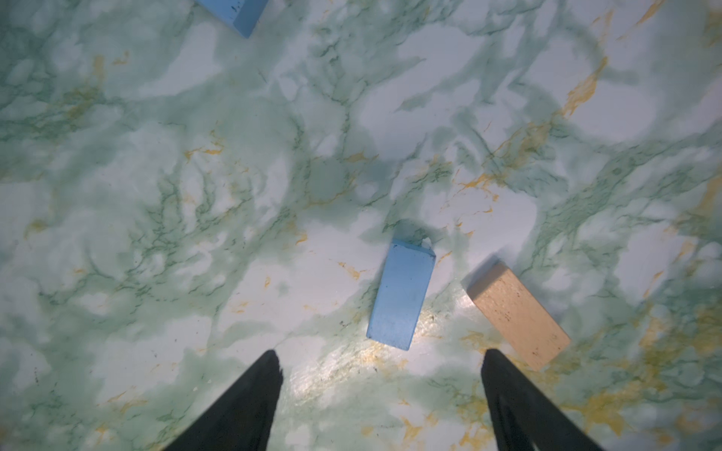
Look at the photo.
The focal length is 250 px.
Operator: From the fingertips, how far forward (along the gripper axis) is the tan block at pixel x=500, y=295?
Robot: 5.6 centimeters
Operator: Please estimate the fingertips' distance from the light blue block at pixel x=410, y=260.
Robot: 6.7 centimeters
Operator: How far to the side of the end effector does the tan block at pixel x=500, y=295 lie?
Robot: 7.5 centimeters right
